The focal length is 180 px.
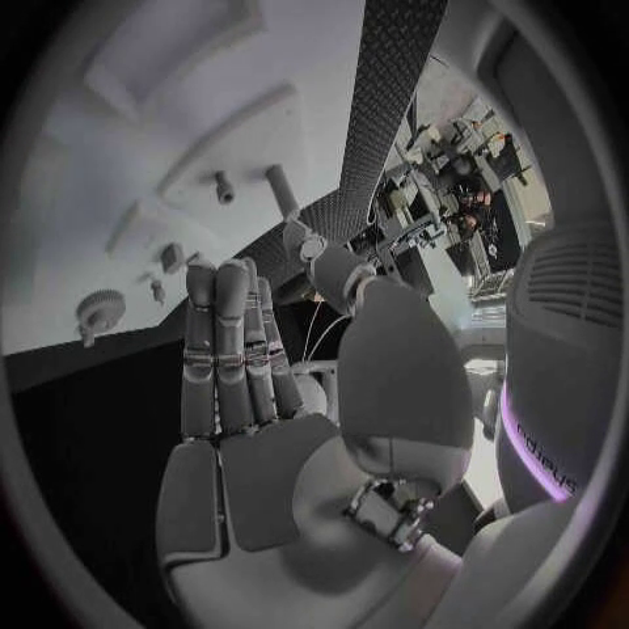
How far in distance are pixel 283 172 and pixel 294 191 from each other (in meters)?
0.055

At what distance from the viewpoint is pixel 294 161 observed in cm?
14.5

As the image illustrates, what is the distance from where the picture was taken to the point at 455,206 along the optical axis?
1810mm

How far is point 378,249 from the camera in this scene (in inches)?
41.01

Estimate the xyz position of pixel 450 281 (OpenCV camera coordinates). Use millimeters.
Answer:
(2399, -440, 2419)

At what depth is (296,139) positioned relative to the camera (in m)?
0.121

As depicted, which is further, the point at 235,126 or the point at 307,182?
the point at 307,182

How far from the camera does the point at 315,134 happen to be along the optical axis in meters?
0.125

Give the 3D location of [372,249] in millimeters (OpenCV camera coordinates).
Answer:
(405, -328, 1058)

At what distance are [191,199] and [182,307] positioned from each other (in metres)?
0.239

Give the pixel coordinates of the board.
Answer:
(79, 172)

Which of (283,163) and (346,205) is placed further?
(346,205)

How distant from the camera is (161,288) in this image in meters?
0.155

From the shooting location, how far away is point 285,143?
0.119 m

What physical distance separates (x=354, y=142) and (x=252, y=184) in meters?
0.122

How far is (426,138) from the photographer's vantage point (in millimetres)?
1403

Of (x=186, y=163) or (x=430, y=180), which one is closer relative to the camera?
(x=186, y=163)

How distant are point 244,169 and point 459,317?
3654 millimetres
